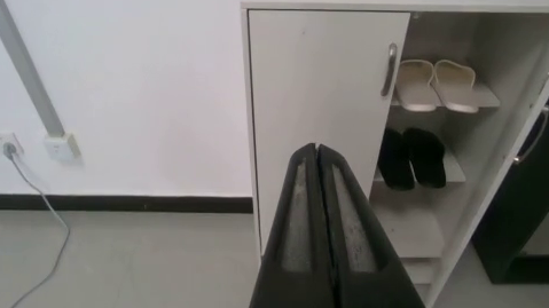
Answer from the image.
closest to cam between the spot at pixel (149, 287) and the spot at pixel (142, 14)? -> The spot at pixel (142, 14)
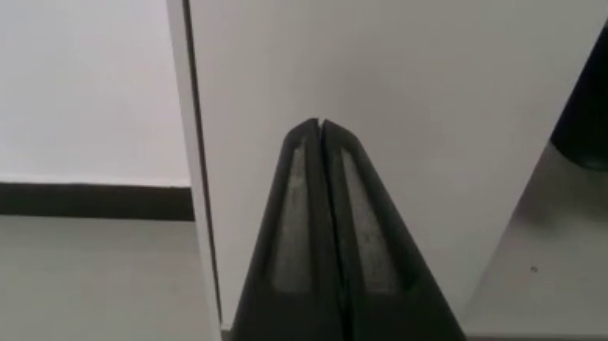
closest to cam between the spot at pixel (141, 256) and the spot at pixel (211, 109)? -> The spot at pixel (211, 109)
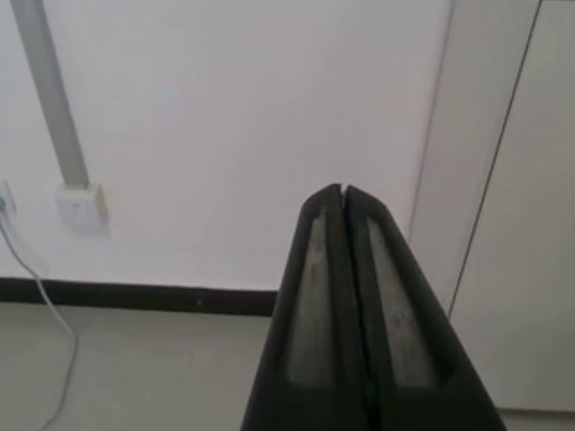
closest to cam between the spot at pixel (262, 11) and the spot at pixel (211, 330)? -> The spot at pixel (262, 11)
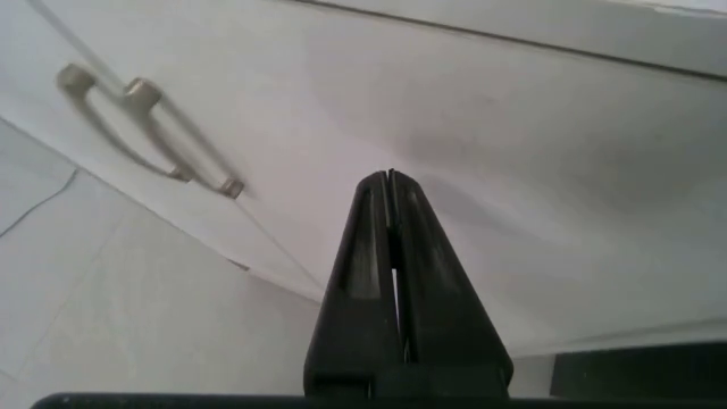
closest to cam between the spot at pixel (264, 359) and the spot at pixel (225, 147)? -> The spot at pixel (225, 147)
